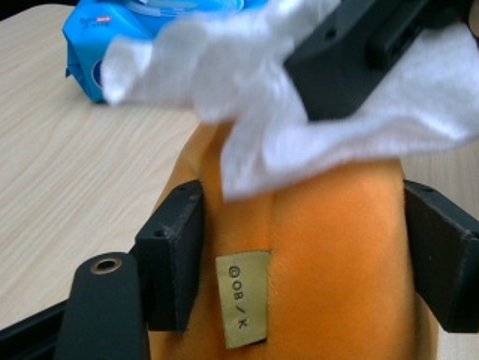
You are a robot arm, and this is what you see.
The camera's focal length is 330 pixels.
Prompt: please estimate depth for the wipe
Response: about 8.4cm

Prompt: What is the true length of the small tan tag, not its size in pixels?
Response: about 2.0cm

Prompt: Tell me the distance from the viewpoint to the orange plush toy near (327, 303).
Response: about 7.2cm

Prompt: Find the true width of the small tan tag.
Response: about 1.0cm

Prompt: depth of the small tan tag
Response: about 7.4cm

